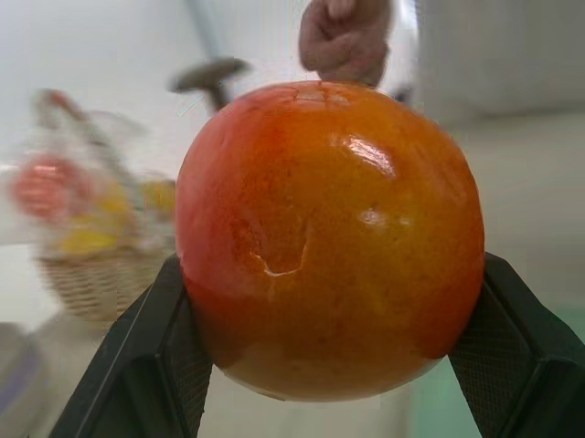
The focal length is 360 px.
The true width of the fruit @ (330, 224) is 5.9 cm.
